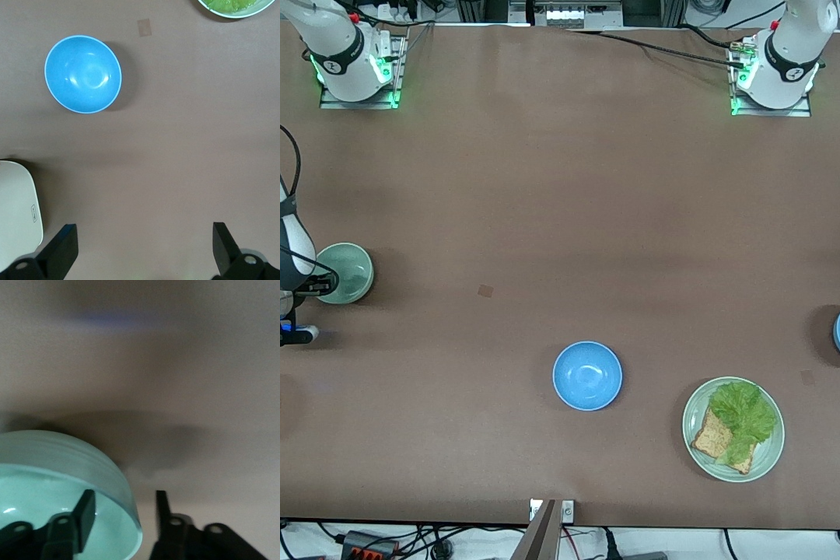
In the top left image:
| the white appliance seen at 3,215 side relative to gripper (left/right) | left |
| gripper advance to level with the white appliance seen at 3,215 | 23.5 cm |
